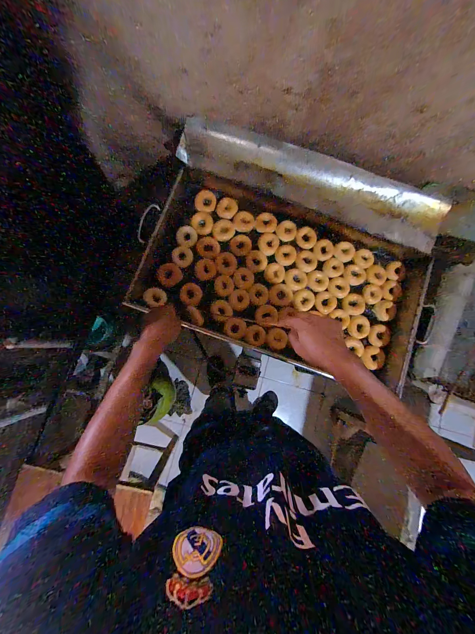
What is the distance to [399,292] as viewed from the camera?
794 millimetres

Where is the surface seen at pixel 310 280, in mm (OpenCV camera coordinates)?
(247, -123, 802)

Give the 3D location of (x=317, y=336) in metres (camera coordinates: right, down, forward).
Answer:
(0.253, 0.060, 0.751)

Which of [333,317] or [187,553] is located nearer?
[187,553]

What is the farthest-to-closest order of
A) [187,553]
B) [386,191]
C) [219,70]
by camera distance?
[386,191]
[219,70]
[187,553]

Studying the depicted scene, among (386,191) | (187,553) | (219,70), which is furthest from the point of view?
(386,191)

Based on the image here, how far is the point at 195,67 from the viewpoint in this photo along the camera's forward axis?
0.600 metres

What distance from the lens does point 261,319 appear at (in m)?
0.767

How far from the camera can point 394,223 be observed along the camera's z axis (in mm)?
766

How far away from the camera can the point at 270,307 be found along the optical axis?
30.56 inches

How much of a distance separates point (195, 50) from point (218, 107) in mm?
116

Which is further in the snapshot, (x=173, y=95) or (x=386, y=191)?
(x=386, y=191)

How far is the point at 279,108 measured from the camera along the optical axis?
2.081 feet

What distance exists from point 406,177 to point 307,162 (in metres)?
0.285

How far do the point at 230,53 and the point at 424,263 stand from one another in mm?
785

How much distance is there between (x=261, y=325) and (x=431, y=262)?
552 millimetres

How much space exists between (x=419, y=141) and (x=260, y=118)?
418 millimetres

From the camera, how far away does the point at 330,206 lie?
77.9 cm

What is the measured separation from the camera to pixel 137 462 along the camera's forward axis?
0.903 metres

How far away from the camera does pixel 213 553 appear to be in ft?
0.741

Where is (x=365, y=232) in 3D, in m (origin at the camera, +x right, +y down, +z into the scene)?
(0.428, -0.283, 0.798)

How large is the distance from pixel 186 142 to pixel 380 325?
827 mm
